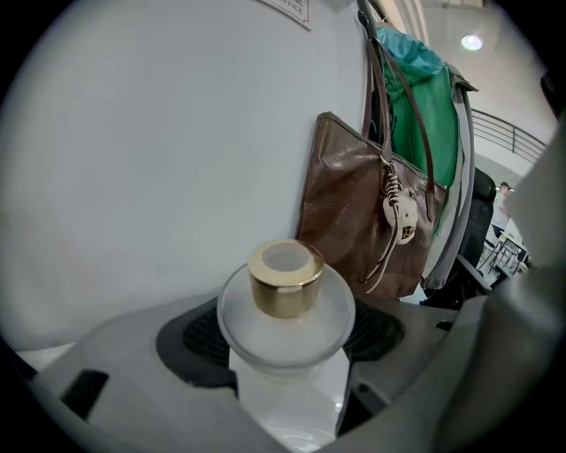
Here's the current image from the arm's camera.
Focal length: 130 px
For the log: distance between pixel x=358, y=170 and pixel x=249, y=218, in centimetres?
Approx. 15.9 centimetres.
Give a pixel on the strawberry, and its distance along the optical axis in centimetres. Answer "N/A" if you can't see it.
N/A
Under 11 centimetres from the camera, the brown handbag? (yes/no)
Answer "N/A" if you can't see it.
No.
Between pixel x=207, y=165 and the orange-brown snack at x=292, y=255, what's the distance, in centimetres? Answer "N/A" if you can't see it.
N/A
